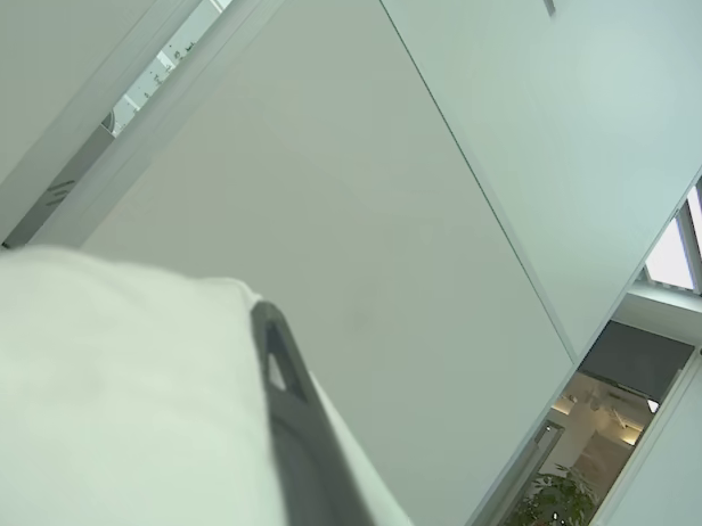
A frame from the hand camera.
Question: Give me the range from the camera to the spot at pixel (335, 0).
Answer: 62 centimeters.

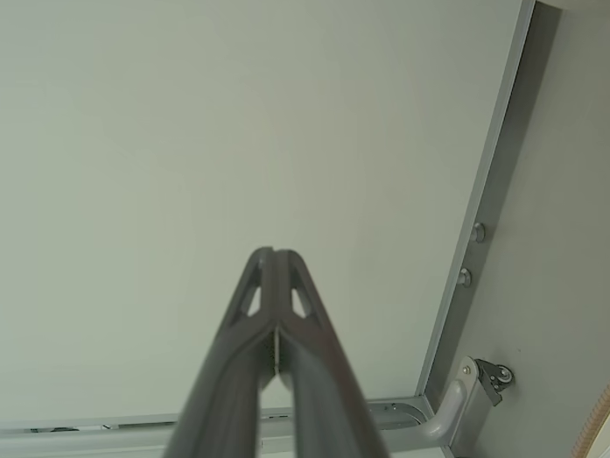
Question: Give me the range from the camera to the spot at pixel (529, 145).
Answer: 73 centimeters.

